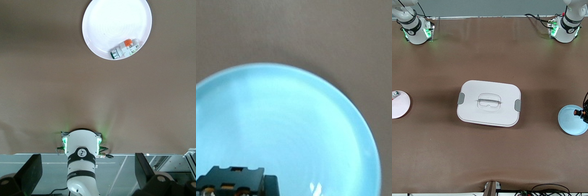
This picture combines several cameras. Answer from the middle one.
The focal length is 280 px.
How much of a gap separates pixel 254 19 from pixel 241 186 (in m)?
0.15

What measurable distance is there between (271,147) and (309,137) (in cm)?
3.3

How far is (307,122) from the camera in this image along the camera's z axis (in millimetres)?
242

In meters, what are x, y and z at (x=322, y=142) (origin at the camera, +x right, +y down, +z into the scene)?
(0.023, 0.038, 0.245)

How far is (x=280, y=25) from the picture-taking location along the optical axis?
0.771 ft

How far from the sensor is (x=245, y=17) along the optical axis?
9.11 inches

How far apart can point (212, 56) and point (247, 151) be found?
3.44 inches

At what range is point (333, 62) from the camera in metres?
0.24

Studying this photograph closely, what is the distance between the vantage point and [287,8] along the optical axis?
0.23 metres

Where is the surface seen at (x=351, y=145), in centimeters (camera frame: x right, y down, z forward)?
(4.7, 4.0, 24.4)

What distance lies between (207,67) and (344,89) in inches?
4.65

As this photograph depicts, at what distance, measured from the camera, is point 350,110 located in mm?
236

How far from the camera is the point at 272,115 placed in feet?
0.78

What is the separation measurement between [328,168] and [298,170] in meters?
0.03

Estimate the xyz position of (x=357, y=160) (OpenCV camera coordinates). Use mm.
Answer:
(52, 52, 245)

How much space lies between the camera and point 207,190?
128mm

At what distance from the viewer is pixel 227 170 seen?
147 mm
